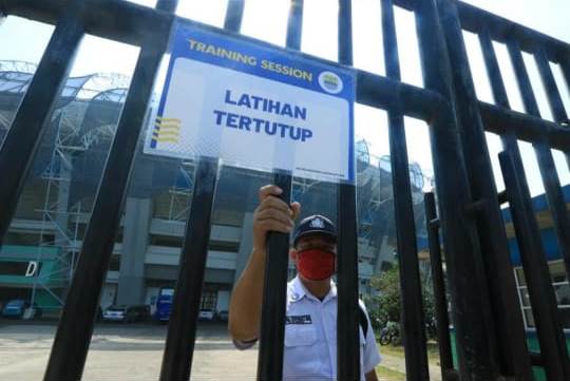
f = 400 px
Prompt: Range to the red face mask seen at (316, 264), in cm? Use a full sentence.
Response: The distance from the camera to the red face mask seen at (316, 264) is 132.6 centimeters.

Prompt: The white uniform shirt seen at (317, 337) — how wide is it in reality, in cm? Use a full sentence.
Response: Measured across, the white uniform shirt seen at (317, 337) comes to 42.7 centimeters.

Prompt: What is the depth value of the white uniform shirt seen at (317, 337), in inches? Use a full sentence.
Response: The estimated depth of the white uniform shirt seen at (317, 337) from the camera is 61.6 inches.

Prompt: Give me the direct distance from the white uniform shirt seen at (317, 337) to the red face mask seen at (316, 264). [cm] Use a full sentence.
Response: In the real scene, the white uniform shirt seen at (317, 337) and the red face mask seen at (316, 264) are separated by 40.8 centimeters, point to point.

